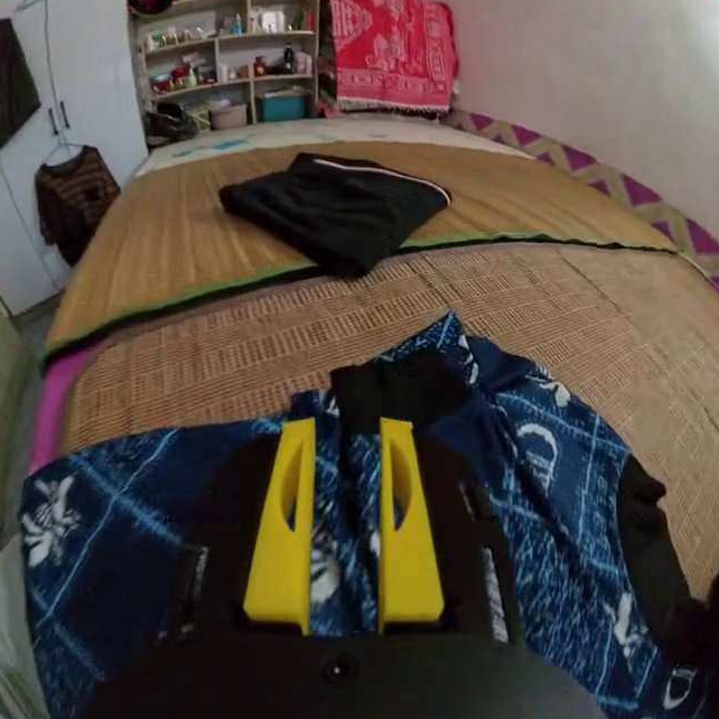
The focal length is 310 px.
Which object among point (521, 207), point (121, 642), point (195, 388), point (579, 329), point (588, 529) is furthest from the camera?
point (521, 207)

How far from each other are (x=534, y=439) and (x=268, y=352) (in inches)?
10.20

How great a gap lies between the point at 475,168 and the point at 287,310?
97.1 cm

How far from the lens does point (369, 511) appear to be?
18.3 centimetres

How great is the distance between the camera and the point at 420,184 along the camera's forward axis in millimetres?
555

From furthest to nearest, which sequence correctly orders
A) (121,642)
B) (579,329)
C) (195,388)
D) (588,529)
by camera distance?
(579,329)
(195,388)
(588,529)
(121,642)

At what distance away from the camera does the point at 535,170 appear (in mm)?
1191

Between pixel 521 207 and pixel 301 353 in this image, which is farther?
pixel 521 207

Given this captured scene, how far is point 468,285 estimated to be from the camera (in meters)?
0.41

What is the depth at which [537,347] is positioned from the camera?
0.34m

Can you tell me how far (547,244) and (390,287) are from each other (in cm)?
39.8

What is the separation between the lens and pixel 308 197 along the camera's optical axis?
0.49 m

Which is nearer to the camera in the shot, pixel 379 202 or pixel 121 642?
pixel 121 642

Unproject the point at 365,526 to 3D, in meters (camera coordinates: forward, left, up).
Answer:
(0.178, -0.004, -0.104)

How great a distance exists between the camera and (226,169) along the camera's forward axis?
80.2cm

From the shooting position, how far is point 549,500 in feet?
0.64

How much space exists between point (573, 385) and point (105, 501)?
455 millimetres

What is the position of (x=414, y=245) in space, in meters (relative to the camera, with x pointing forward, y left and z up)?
(0.465, -0.083, 0.173)

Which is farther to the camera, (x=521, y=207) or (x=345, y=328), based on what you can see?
(x=521, y=207)

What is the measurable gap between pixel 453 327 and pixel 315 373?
14.5 centimetres

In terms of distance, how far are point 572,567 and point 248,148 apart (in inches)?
57.79

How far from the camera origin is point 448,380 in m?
0.26

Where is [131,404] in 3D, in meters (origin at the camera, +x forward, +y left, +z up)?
(0.256, 0.221, -0.035)
